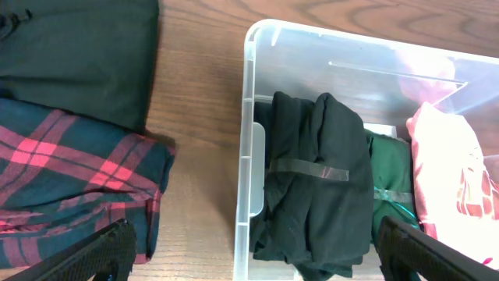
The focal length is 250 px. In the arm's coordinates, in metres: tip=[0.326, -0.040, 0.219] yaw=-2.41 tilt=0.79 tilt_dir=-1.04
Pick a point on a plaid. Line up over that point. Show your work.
Plaid: pixel (70, 187)
Where the gripper would land: (213, 224)
Error right in the image ≈ -0.144 m
Error up in the image ≈ 0.033 m
Image right, in the arm's axes = (cos(yaw), sin(yaw)) = (cos(-2.41), sin(-2.41)) = (-0.744, -0.668)
Image up, in the arm's axes = (-sin(yaw), cos(yaw)) = (0.668, -0.744)
Move = error right × image right + error up × image up = -0.144 × (-0.744, -0.668) + 0.033 × (0.668, -0.744) = (0.129, 0.072) m
Goal = tip + move = (0.326, -0.040) + (0.129, 0.072) = (0.455, 0.032) m
Length of the move = √(0.129² + 0.072²) = 0.148 m
Lined up before moving (within 0.02 m)? 0.148 ≥ 0.02, so no
